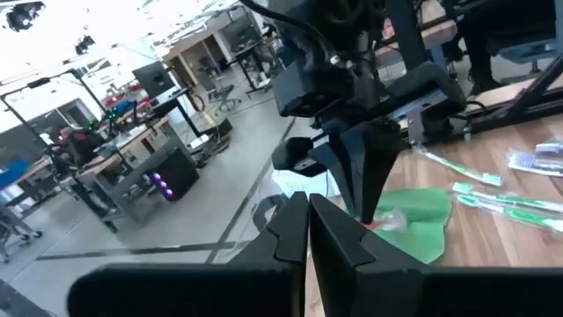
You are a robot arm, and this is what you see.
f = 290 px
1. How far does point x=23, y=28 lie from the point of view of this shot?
404.8cm.
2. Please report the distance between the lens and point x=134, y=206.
354.0cm.
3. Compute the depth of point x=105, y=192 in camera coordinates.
310.0cm.
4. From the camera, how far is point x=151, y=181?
344.7cm.
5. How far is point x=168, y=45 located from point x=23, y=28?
197.0cm.
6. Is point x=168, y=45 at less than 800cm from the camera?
Yes.
